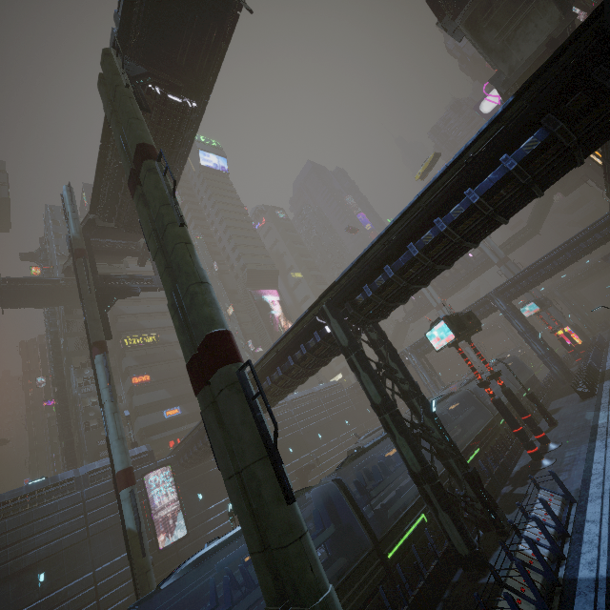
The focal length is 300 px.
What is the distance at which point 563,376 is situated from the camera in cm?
3216

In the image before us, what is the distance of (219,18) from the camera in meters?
18.0

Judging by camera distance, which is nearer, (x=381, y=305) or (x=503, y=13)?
(x=381, y=305)

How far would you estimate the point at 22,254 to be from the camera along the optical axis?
53.8m

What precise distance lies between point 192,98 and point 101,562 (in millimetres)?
35977

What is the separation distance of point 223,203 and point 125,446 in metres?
70.2

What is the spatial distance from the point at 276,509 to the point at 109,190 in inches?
1014

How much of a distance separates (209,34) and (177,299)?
18.1 m

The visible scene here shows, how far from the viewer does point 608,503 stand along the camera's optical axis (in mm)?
10977

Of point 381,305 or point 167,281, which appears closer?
point 167,281

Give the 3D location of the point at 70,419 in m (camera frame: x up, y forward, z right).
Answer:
(-14.57, 38.69, -29.80)

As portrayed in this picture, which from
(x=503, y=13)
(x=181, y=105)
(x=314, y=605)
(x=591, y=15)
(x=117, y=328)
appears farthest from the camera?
(x=117, y=328)

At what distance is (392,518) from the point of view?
16.2 m

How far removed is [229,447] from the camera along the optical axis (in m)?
8.35

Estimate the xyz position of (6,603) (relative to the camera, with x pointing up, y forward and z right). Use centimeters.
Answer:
(-2045, 2088, -2045)

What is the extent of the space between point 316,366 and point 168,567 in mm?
23995

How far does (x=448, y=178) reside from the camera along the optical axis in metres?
11.2

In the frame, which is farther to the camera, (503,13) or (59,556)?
(59,556)

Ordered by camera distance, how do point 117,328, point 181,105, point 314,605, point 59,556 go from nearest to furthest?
point 314,605, point 181,105, point 59,556, point 117,328

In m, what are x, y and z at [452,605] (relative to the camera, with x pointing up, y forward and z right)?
(-9.99, 10.13, 4.89)

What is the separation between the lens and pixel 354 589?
10.6 metres

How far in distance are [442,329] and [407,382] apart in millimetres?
5963

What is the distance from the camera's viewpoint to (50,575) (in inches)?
891
